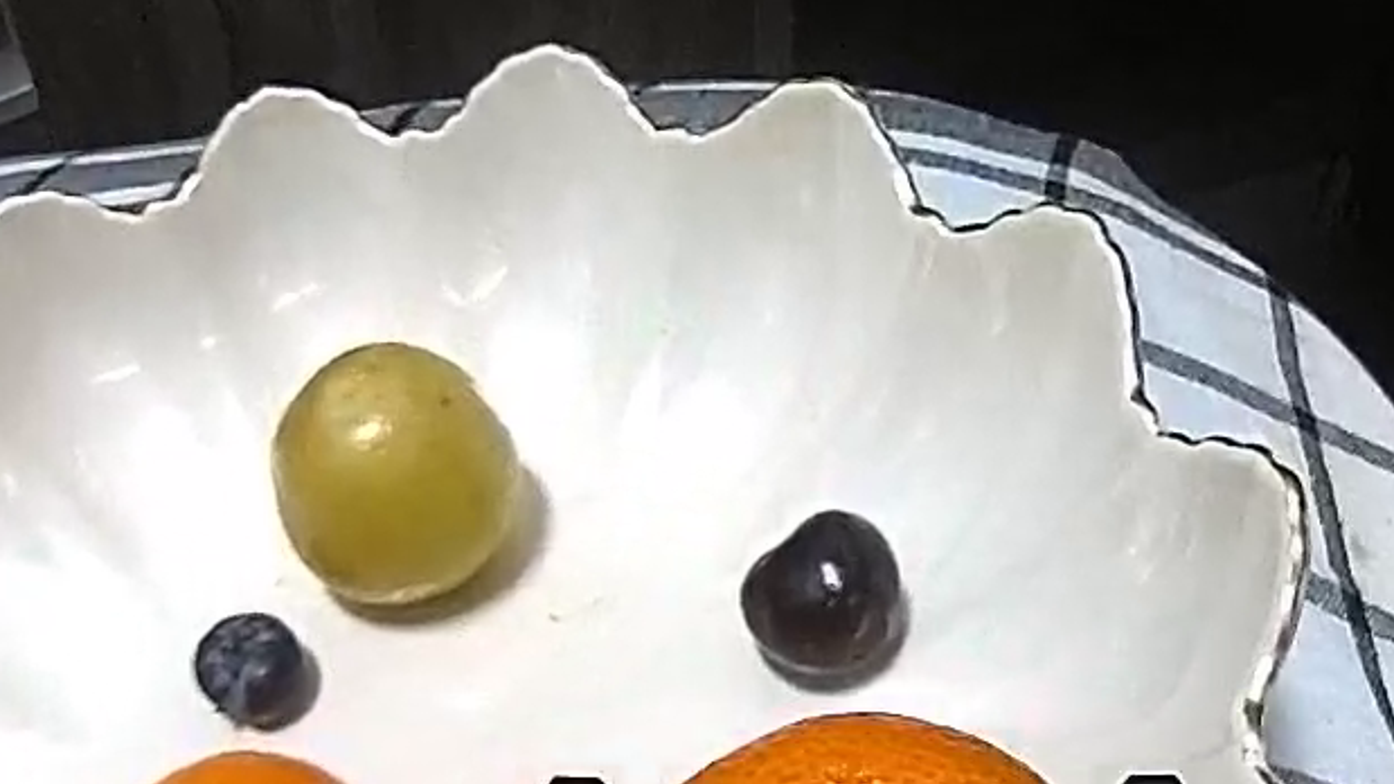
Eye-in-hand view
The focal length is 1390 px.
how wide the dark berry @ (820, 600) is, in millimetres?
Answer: 28
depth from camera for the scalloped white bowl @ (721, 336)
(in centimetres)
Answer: 27.8
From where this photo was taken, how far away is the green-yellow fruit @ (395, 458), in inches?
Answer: 9.5
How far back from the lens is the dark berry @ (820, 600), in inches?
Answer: 9.3
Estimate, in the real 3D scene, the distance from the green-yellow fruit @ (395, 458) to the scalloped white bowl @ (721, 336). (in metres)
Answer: 0.072
